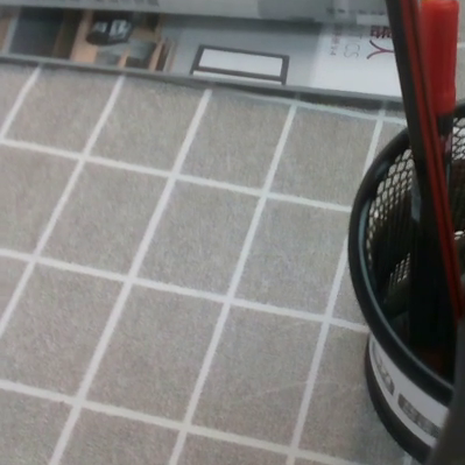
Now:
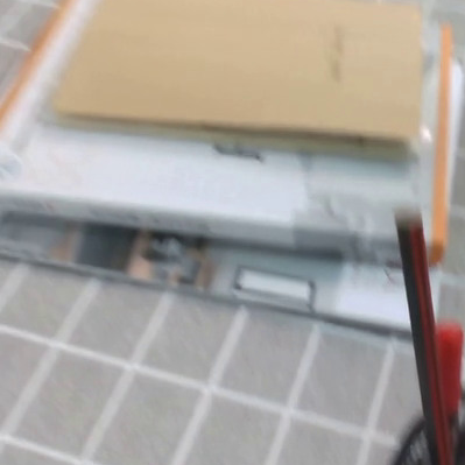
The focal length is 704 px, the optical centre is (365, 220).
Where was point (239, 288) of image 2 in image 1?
[201, 68]
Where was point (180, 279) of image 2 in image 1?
[132, 62]
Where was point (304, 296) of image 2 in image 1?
[276, 72]
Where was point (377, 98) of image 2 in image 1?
out of view
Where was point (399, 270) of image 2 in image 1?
[386, 39]
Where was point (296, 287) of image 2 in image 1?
[267, 63]
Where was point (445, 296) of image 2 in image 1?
hidden
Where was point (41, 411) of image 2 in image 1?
out of view
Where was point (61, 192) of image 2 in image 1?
out of view
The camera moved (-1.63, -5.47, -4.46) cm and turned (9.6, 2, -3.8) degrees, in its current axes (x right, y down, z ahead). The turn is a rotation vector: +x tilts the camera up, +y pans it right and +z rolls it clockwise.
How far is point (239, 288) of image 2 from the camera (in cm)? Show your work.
Match in image 1: (201, 68)
Lens distortion: small
Without the rotation = (201, 68) rotated by (-9.6, -2, 3.8) degrees = (185, 176)
Shift in y = 176 - 288 = -112 px
Pixels from centre = 176 - 220 = -44 px
Depth = (focal length * move down - pixels from centre * move ahead) / shift = (704 * (-5.47) - (-44) * (-4.46)) / (-112) = (-3850.88 - 196.24) / (-112) = -4047.12 / (-112) = 36.1 cm
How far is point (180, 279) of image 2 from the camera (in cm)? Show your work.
Match in image 1: (132, 62)
Lens distortion: small
Without the rotation = (132, 62) rotated by (-9.6, -2, 3.8) degrees = (118, 166)
Shift in y = 166 - 279 = -113 px
Pixels from centre = 166 - 220 = -54 px
Depth = (focal length * move down - pixels from centre * move ahead) / shift = (704 * (-5.47) - (-54) * (-4.46)) / (-113) = (-3850.88 - 240.84) / (-113) = -4091.72 / (-113) = 36.2 cm
